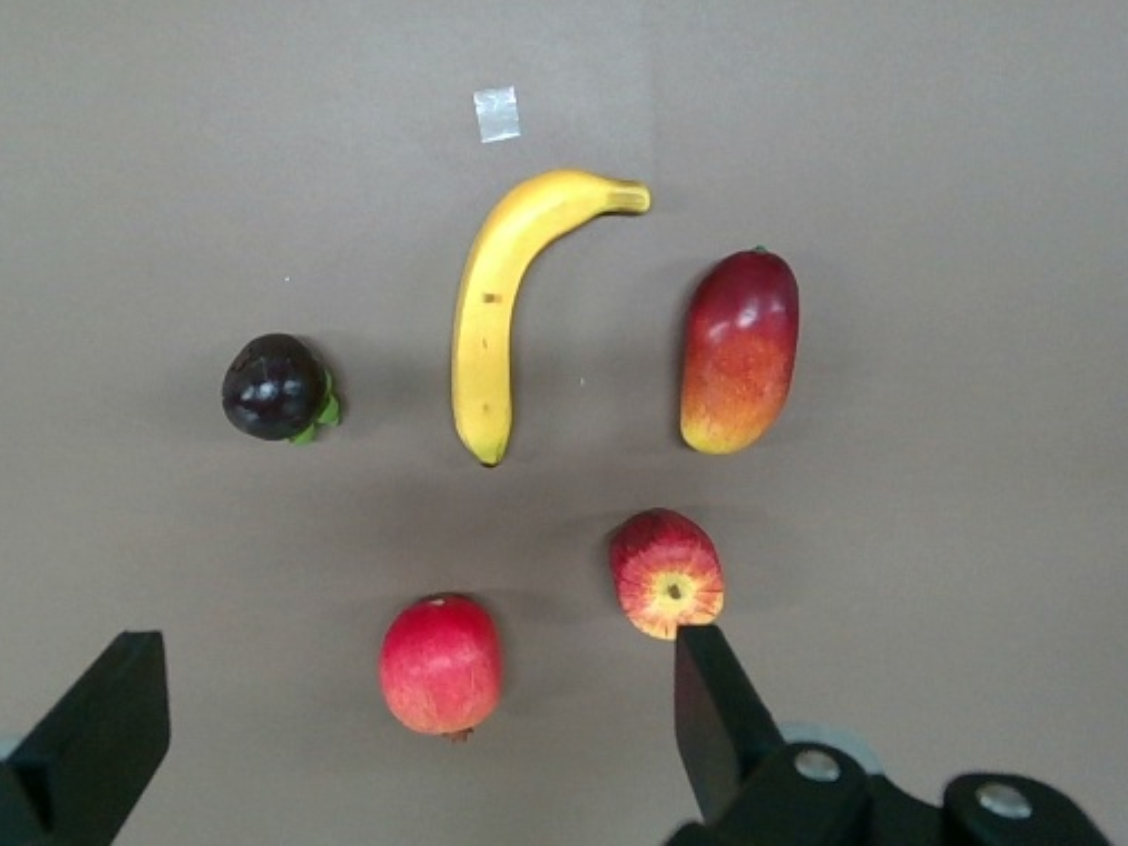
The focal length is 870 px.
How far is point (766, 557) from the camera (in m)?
0.554
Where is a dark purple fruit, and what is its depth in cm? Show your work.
Position in the image: (279, 395)
Endpoints: (223, 387), (330, 387)
Apparent size = 330 - 223 = 107 px
Physical size: about 6.0 cm
Depth = focal length * physical size / apparent size = 870 * 6.0 / 107 = 48.8 cm
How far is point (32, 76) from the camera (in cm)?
51.9
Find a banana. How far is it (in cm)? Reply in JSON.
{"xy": [555, 201], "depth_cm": 49.5}
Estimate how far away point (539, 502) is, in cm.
55.2
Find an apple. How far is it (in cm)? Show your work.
Position in the image: (664, 557)
Endpoints: (618, 594), (714, 548)
Apparent size = sqrt((714 - 618)^2 + (594 - 548)^2) = 106 px
Physical size: about 6.2 cm
Depth = focal length * physical size / apparent size = 870 * 6.2 / 106 = 50.9 cm
